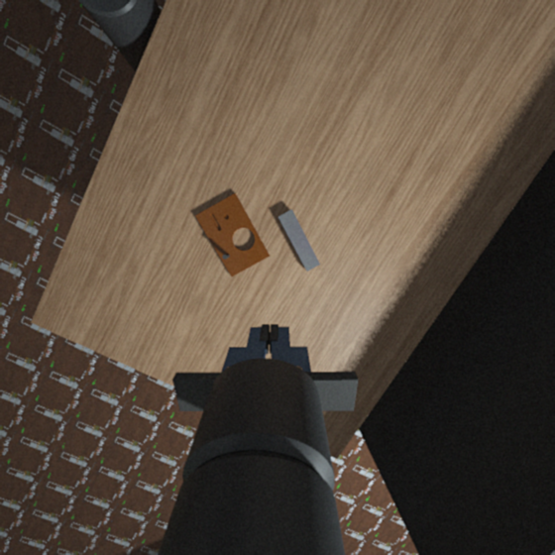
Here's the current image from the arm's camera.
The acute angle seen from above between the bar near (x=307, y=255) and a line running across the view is 61°.
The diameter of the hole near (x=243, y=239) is 3.6 cm.
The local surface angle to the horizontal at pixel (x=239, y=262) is 0°.
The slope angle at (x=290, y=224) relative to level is 1°.
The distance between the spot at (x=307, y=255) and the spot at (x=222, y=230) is 13.9 cm.
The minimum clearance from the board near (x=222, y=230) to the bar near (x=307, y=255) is 4.0 cm.
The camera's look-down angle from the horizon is 79°.
